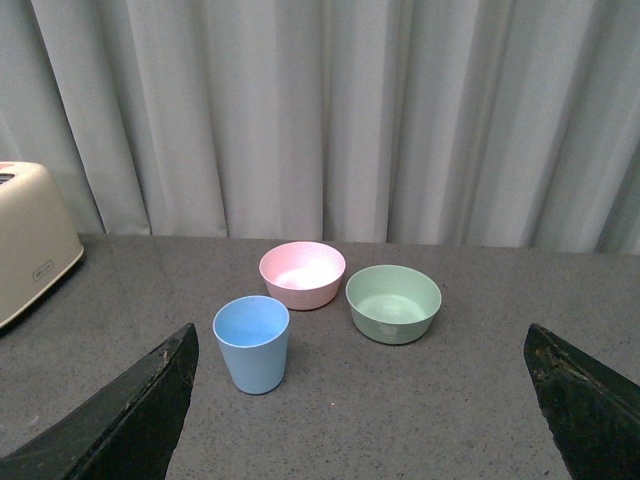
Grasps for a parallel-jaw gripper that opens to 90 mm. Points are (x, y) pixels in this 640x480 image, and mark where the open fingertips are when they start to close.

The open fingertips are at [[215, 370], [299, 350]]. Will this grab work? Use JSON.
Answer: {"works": true}

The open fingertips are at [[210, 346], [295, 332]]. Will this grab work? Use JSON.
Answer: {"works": true}

